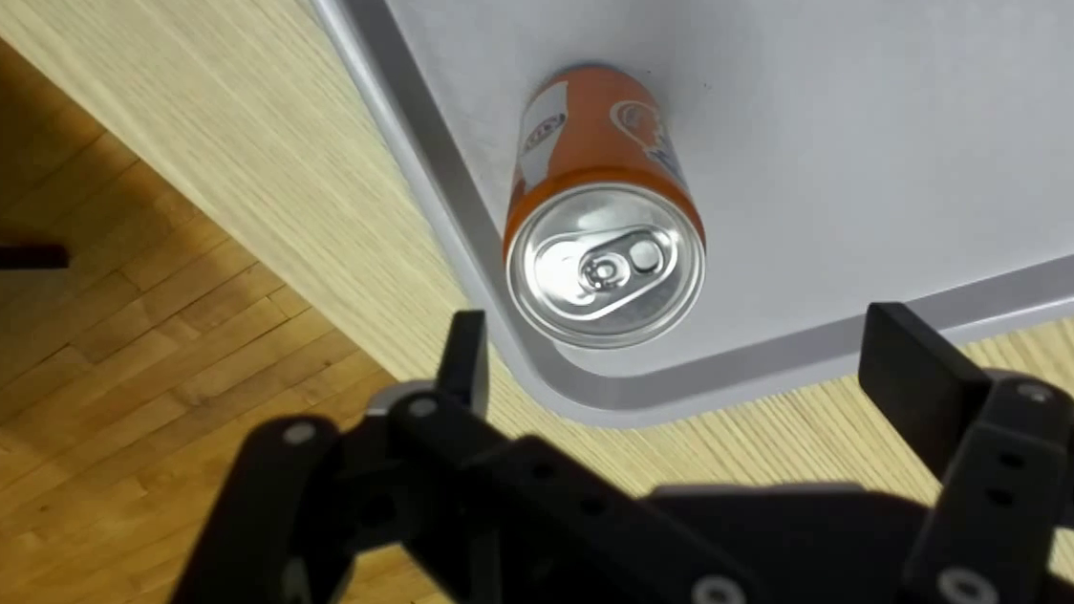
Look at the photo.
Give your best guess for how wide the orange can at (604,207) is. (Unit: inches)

2.0 in or so.

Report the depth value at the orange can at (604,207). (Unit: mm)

Depth: 181 mm.

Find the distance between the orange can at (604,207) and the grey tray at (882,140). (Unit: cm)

Around 15.6 cm, point to point.

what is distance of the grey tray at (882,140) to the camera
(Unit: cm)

It's roughly 27.7 cm from the lens.

